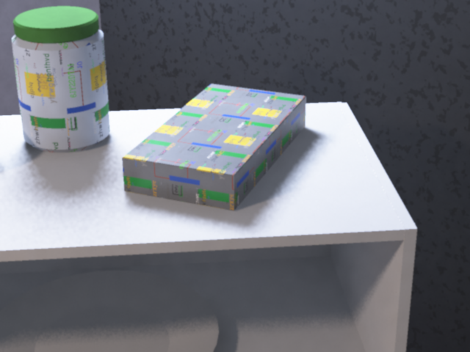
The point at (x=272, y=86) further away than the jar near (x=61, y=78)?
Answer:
Yes.
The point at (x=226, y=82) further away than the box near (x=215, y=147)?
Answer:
Yes.
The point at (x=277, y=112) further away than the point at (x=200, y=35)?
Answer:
No.
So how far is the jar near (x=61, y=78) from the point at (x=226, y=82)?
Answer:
Approximately 0.55 metres.
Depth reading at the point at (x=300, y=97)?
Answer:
Approximately 0.92 metres.
